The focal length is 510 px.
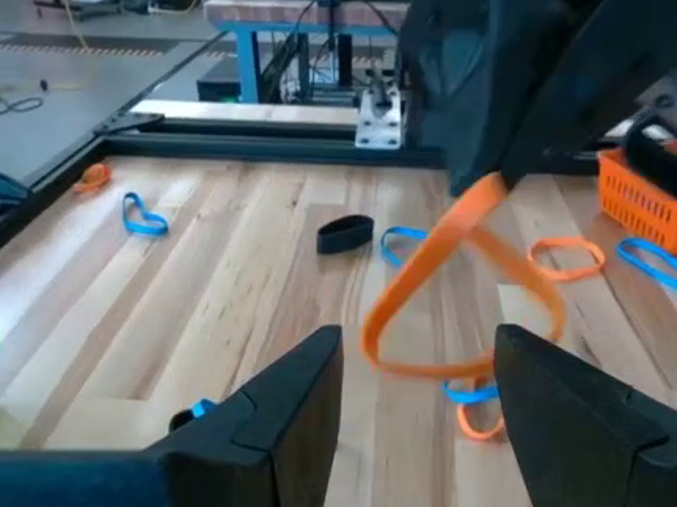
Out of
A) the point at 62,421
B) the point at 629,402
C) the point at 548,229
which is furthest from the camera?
the point at 548,229

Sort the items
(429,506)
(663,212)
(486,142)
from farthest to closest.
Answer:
1. (663,212)
2. (429,506)
3. (486,142)

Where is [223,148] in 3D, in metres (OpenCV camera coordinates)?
(-0.126, -0.117, 0.580)

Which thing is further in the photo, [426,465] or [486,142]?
[426,465]

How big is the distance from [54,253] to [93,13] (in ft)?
19.263

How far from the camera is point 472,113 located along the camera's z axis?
12.3cm

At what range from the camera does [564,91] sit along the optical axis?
0.122m

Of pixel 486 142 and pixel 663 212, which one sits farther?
pixel 663 212

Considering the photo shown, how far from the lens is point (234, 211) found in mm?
489

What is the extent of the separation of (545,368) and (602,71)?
8.8cm

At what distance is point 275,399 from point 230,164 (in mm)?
528

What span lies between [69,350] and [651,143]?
348 mm

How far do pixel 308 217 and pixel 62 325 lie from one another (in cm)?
21.6

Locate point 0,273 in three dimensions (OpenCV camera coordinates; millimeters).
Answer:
(-262, 16, 415)

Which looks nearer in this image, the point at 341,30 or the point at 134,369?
the point at 134,369

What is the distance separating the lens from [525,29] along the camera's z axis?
0.123m

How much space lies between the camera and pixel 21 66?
3965mm

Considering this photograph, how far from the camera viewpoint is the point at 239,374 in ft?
1.057

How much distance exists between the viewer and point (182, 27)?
197.87 inches

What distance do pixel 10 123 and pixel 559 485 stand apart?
144.66 inches

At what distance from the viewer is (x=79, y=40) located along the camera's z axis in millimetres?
4583

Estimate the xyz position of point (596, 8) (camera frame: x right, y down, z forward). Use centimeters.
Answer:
(6.7, -6.4, 12.7)

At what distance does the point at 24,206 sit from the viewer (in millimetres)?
472
